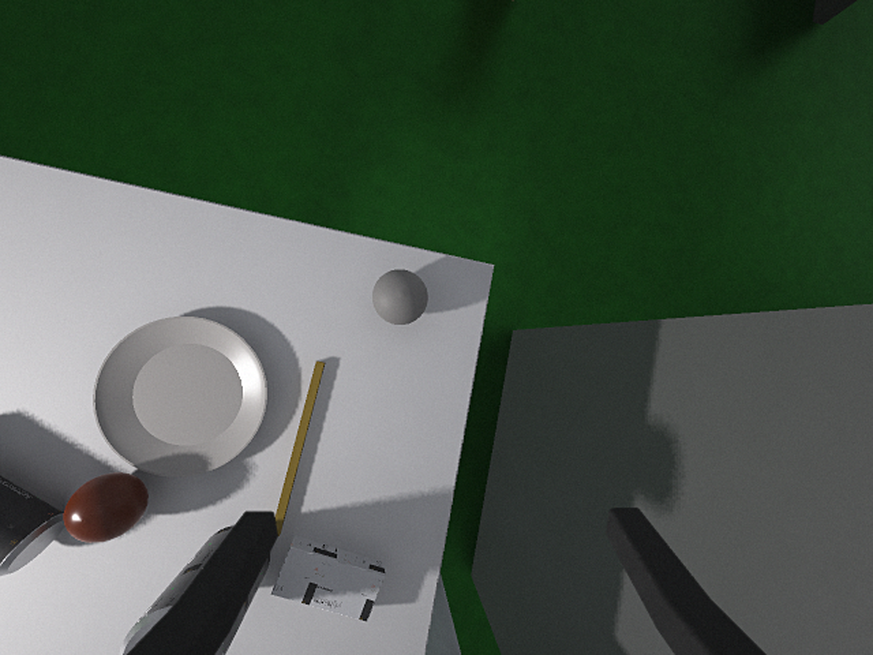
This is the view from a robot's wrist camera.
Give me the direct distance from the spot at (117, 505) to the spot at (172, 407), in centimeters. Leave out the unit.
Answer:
8.9
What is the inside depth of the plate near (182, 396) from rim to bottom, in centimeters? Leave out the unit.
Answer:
1.1
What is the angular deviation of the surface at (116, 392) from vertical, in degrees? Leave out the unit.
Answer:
67
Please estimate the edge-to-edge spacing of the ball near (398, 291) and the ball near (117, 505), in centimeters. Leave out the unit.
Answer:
26.8
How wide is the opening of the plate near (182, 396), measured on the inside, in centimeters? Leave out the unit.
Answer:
15.0
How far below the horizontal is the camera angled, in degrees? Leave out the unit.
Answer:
81
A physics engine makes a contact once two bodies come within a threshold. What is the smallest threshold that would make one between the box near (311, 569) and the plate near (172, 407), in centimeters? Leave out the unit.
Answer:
10.2
